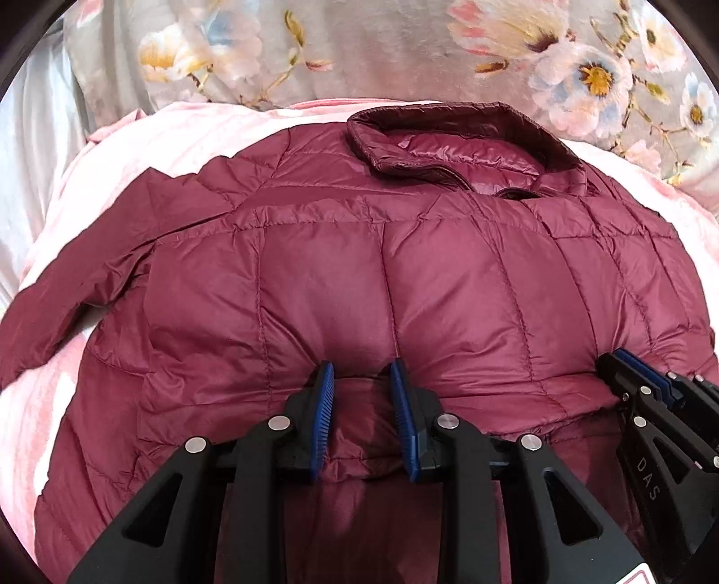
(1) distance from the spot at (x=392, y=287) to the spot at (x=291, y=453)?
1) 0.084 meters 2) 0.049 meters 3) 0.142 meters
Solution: 1)
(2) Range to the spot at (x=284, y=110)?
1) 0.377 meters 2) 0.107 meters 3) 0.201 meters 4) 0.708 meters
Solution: 1)
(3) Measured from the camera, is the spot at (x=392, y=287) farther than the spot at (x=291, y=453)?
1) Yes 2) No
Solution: 1)
